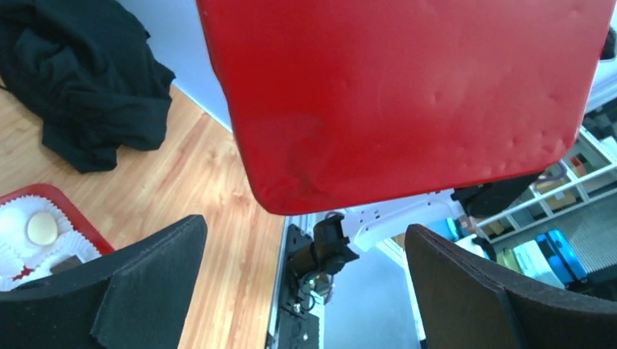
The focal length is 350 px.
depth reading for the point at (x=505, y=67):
160 mm
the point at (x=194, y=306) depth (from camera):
486 mm
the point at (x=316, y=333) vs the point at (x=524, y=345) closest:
the point at (x=524, y=345)
